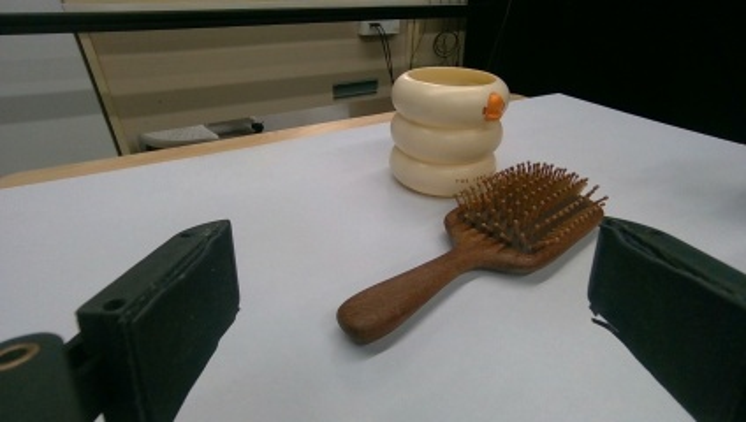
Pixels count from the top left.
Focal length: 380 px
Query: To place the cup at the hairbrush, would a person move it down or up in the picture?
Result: down
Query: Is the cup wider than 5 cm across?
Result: yes
